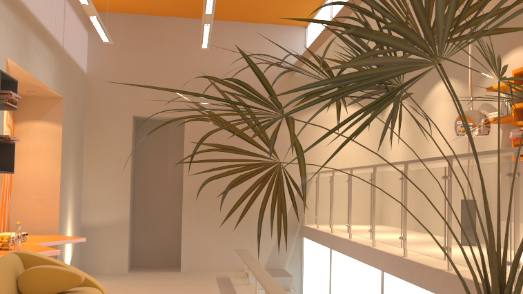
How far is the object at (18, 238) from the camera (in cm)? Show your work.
Endpoints: (19, 222), (18, 250)
True span ~ 28.1 cm
Span in the image = sqrt((19 - 18)**2 + (250 - 222)**2) = 28 px
Focal length ~ 610 px
Distance = focal length * true span / span in the image = 610 * 28.1 / 28 = 612.2 cm
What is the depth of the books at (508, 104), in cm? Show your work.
Endpoints: (508, 93), (505, 115)
True span ~ 23.3 cm
Span in the image = sqrt((508 - 505)**2 + (115 - 93)**2) = 22 px
Distance = focal length * true span / span in the image = 610 * 23.3 / 22 = 646.0 cm
